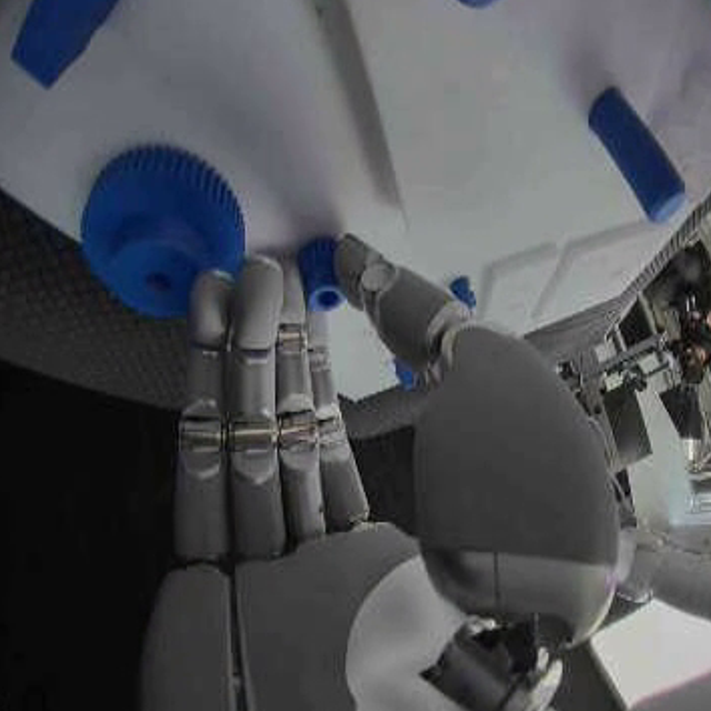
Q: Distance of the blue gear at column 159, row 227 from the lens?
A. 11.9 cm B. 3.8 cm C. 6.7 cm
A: C.
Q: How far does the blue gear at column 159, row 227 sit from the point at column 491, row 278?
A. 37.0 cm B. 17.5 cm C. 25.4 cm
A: B.
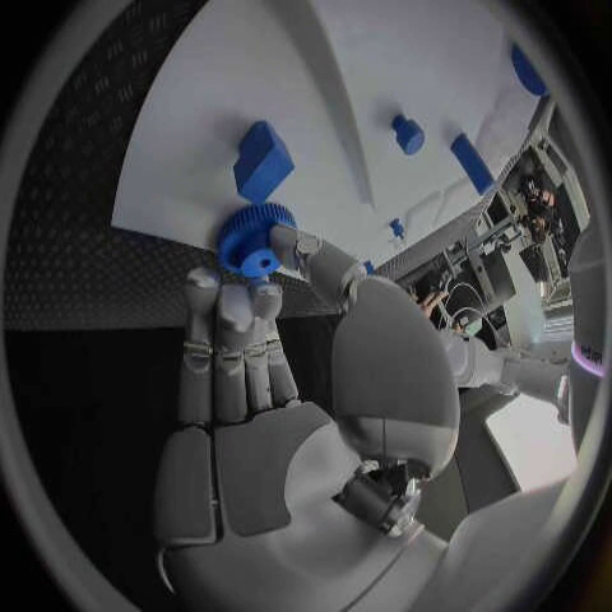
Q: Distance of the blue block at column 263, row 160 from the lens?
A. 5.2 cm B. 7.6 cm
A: A.
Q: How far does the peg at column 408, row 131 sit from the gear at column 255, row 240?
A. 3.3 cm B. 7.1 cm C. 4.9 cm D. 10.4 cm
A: D.
